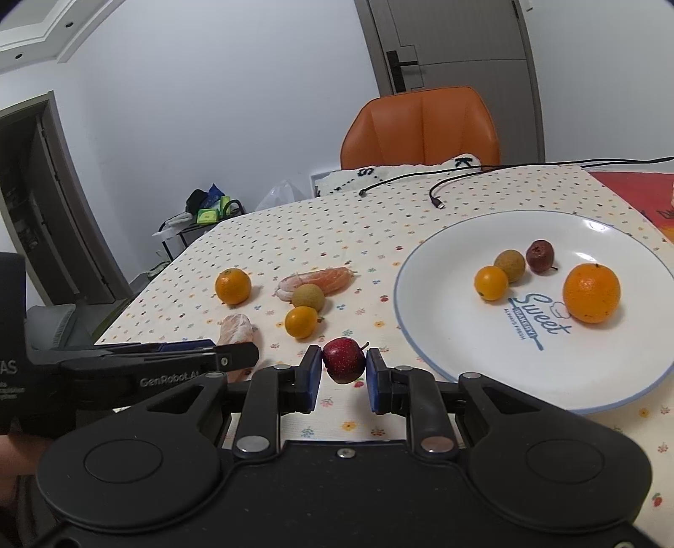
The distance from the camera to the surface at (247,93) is 1.53 m.
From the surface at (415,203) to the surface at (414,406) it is 0.39 m.
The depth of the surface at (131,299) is 2.28 m.
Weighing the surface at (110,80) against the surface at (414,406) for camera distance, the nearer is the surface at (414,406).
